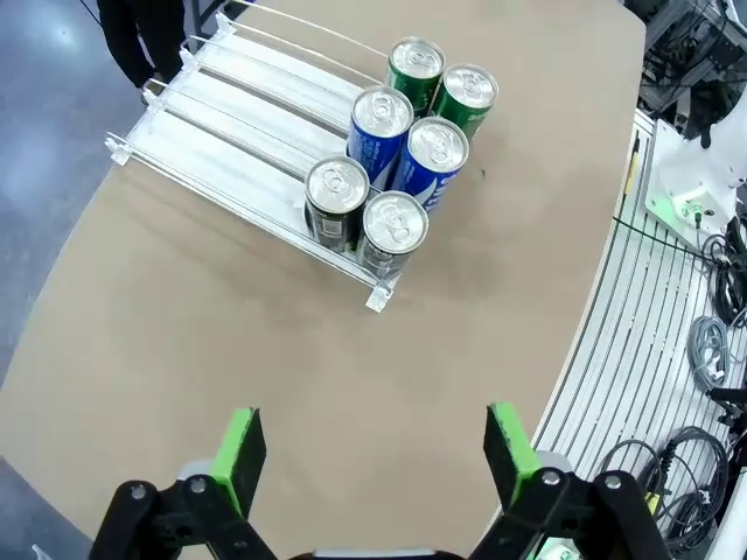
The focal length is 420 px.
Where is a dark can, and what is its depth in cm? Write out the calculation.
Position in the image: (335, 180)
Edges: (306, 204), (362, 204)
Apparent size = 362 - 306 = 56 px
Real size ≈ 4.5 cm
Depth = focal length · real size / apparent size = 420 · 4.5 / 56 = 33.8 cm
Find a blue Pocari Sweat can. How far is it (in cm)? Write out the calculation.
Position in the image: (382, 110)
Edges: (350, 125), (401, 145)
Apparent size = √((401 - 350)² + (145 - 125)²) = 55 px
Real size ≈ 4.6 cm
Depth = focal length · real size / apparent size = 420 · 4.6 / 55 = 35.1 cm
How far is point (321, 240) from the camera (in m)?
0.414
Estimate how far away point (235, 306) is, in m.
0.428
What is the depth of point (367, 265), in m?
0.413
